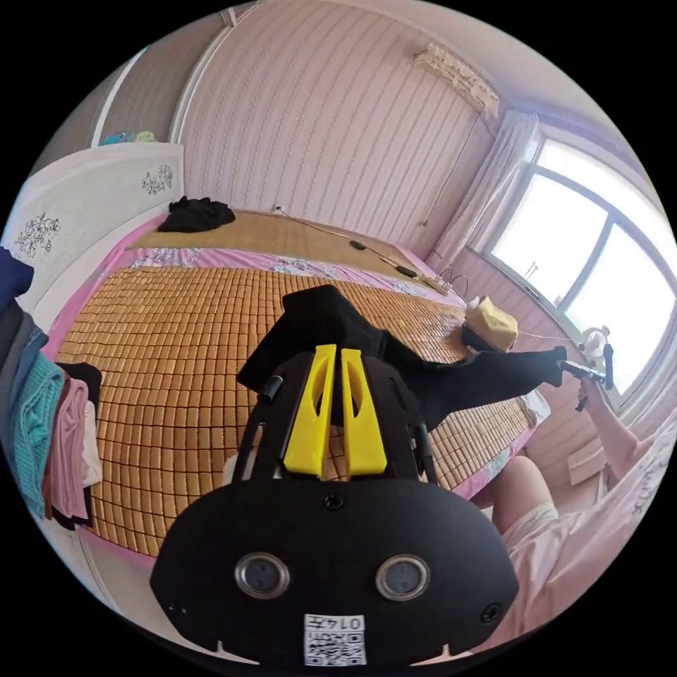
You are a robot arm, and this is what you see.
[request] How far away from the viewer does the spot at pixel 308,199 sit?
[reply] Estimated at 59.2in.
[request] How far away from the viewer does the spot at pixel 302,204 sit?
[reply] Estimated at 59.9in.
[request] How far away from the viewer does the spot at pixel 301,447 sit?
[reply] Estimated at 2.6in.
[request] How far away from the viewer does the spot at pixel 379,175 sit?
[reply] Estimated at 56.8in.
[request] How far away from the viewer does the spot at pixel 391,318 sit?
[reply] Estimated at 32.0in.
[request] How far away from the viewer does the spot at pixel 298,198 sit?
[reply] Estimated at 57.9in.
